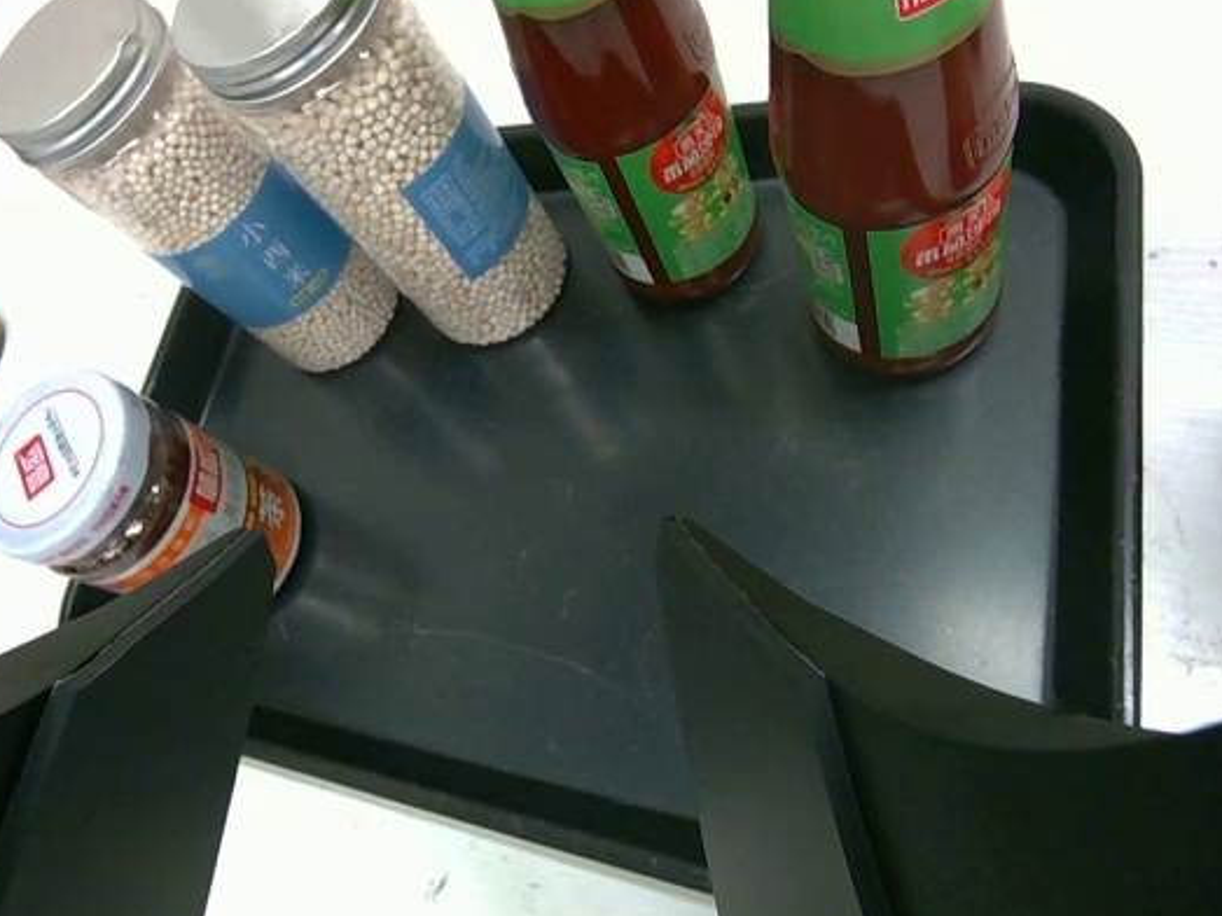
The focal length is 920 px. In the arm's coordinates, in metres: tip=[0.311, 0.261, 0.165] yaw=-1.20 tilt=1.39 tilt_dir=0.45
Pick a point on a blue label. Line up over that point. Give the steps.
Blue label: at (470, 197)
Going straight down, the gripper lands at: (685, 707)
Error right in the image ≈ -0.030 m
Error up in the image ≈ 0.139 m
Image right, in the arm's axes = (cos(yaw), sin(yaw)) = (cos(-1.20), sin(-1.20)) = (0.362, -0.932)
Image up, in the arm's axes = (-sin(yaw), cos(yaw)) = (0.932, 0.362)
Move = error right · image right + error up · image up = -0.030 · (0.362, -0.932) + 0.139 · (0.932, 0.362) = (0.119, 0.078) m
Target = tip + move = (0.311, 0.261) + (0.119, 0.078) = (0.430, 0.339) m
Length of the move = √(0.119² + 0.078²) = 0.142 m
Lined up already (within 0.02 m)? 0.142 ≥ 0.02, so no
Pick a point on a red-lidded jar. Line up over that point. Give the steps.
Red-lidded jar: at (101, 487)
Going straight down, the gripper lands at: (685, 707)
Error right in the image ≈ -0.137 m
Error up in the image ≈ 0.056 m
Image right, in the arm's axes = (cos(yaw), sin(yaw)) = (cos(-1.20), sin(-1.20)) = (0.362, -0.932)
Image up, in the arm's axes = (-sin(yaw), cos(yaw)) = (0.932, 0.362)
Move = error right · image right + error up · image up = -0.137 · (0.362, -0.932) + 0.056 · (0.932, 0.362) = (0.003, 0.148) m
Target = tip + move = (0.311, 0.261) + (0.003, 0.148) = (0.314, 0.409) m
Length of the move = √(0.003² + 0.148²) = 0.148 m
Lined up already (within 0.02 m)? 0.148 ≥ 0.02, so no
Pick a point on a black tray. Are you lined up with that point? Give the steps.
Black tray: at (466, 669)
Going straight down, the gripper lands at: (685, 707)
Error right in the image ≈ -0.068 m
Error up in the image ≈ 0.018 m
Image right, in the arm's axes = (cos(yaw), sin(yaw)) = (cos(-1.20), sin(-1.20)) = (0.362, -0.932)
Image up, in the arm's axes = (-sin(yaw), cos(yaw)) = (0.932, 0.362)
Move = error right · image right + error up · image up = -0.068 · (0.362, -0.932) + 0.018 · (0.932, 0.362) = (-0.008, 0.070) m
Target = tip + move = (0.311, 0.261) + (-0.008, 0.070) = (0.303, 0.331) m
Length of the move = √((-0.008)² + 0.070²) = 0.070 m
Lined up (within 0.02 m)? 0.070 ≥ 0.02, so no
